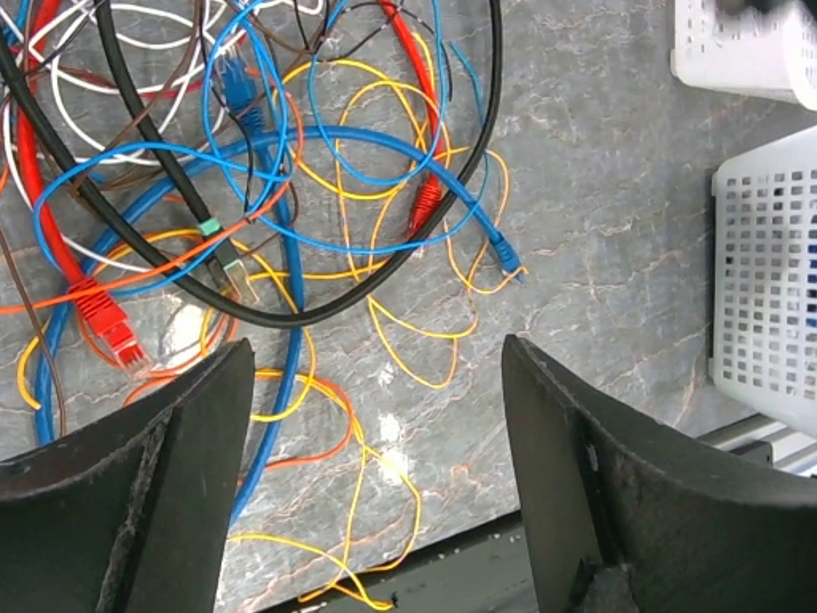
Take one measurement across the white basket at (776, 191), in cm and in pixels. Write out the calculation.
Actual span ≈ 21.2 cm
Edges: (797, 134), (797, 429)
Apparent span = 429 − 134 = 295 px
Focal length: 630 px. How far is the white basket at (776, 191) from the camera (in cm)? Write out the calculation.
Distance = focal length × actual span / apparent span = 630 × 21.2 / 295 = 45.3 cm
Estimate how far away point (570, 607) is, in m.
0.10
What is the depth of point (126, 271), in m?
0.27
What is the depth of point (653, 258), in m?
0.48
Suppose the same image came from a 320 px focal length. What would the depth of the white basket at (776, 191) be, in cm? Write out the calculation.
Distance = focal length × actual span / apparent span = 320 × 21.2 / 295 = 23.0 cm
